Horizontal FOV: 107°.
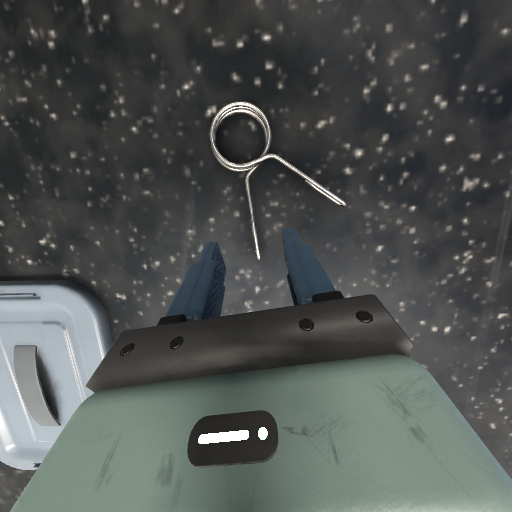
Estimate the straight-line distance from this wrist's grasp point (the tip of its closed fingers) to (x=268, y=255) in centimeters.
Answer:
6.4

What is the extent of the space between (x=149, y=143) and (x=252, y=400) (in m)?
0.242

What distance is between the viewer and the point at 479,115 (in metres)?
0.178

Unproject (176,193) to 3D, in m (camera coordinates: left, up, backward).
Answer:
(0.087, 0.069, -0.205)

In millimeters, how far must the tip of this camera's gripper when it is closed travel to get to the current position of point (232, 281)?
82

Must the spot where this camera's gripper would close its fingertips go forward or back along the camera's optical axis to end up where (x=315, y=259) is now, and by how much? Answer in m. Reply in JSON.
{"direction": "back", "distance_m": 0.050}

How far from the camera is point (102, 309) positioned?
0.234 metres

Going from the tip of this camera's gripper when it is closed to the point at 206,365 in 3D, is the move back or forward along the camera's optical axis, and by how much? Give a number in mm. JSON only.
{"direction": "back", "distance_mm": 100}

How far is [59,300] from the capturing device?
22.0 centimetres

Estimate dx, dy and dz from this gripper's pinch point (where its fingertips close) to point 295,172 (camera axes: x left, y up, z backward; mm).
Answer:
(-41, 76, -28)

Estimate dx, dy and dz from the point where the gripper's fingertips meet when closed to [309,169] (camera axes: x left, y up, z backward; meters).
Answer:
(-0.059, 0.085, -0.041)

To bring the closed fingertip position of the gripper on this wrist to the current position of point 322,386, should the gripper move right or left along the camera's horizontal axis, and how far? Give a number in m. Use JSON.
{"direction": "right", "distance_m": 0.019}

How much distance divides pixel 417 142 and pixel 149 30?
27.9 cm

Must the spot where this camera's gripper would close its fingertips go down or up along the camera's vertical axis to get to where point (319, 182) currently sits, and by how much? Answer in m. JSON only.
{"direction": "up", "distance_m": 0.073}

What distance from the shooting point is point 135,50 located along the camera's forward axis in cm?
18.0

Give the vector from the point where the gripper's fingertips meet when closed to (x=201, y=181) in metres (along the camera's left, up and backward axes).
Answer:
(0.056, 0.076, -0.048)

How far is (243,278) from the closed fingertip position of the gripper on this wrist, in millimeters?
77

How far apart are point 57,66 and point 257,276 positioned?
29.3 centimetres

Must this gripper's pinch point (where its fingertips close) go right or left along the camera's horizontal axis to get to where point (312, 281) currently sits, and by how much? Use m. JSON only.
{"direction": "right", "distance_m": 0.030}

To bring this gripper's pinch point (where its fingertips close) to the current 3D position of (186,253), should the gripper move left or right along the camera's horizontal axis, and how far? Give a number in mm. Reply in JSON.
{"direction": "left", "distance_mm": 79}
